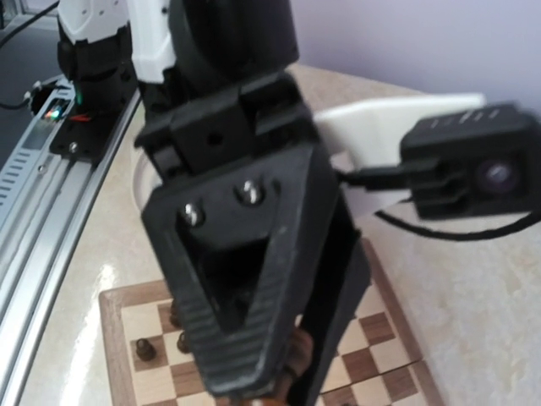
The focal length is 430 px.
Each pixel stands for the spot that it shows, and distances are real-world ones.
**What's the spatial distance between the spot at pixel <72, 21> and the spot at pixel <391, 330>? Reply in plain English.**
They're about 44.6 cm apart.

**how far the spot at pixel <306, 79> from the spot at pixel <294, 58>
Reply in plain English.**
Roughly 45.5 cm.

**Judging from the image, how far is the spot at pixel <420, 375> from the spot at pixel <268, 381>? Reply in plain English.**
It's about 35.1 cm.

**I need to know: is the spot at pixel <268, 381> nearer the camera than the spot at pixel <37, 301> is? Write 1 for yes and 0 for no.**
1

**Depth of the spot at pixel <391, 330> from the viewer? Reply in plain English.**
It's roughly 40.6 cm from the lens.

**Please report the distance between the lens and the spot at pixel <72, 21>. Reply in plain English.**
Somewhere near 39.7 cm.

**Compute the depth of the spot at pixel <420, 375> in camera coordinates. Reply in plain English.**
It's 38.2 cm away.

**Under 41 cm from the camera, the spot at pixel <294, 58>? Write 1 for yes and 0 for no.**
1

